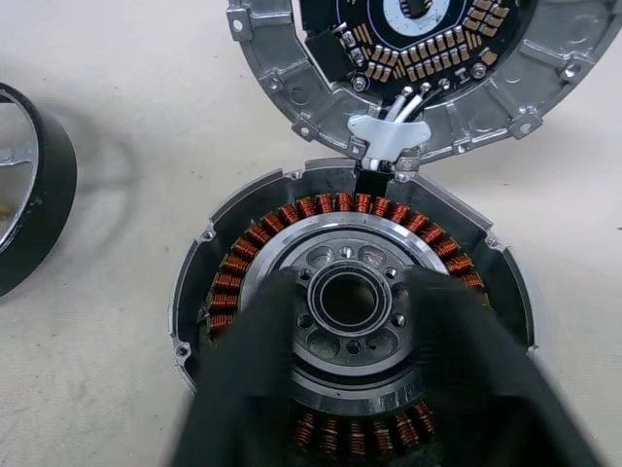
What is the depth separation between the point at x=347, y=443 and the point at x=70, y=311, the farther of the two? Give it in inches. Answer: 1.8 inches behind.
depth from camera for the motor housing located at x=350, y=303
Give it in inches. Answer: Maybe 3.9 inches.
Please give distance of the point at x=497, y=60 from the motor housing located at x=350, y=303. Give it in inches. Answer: About 3.0 inches apart.
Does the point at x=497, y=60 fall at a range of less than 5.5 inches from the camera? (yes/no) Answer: yes
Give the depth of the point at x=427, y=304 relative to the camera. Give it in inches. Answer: Looks like 3.1 inches.
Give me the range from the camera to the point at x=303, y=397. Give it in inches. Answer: The depth is 3.4 inches.
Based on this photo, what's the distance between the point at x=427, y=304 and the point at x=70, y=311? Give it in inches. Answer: Roughly 4.6 inches.
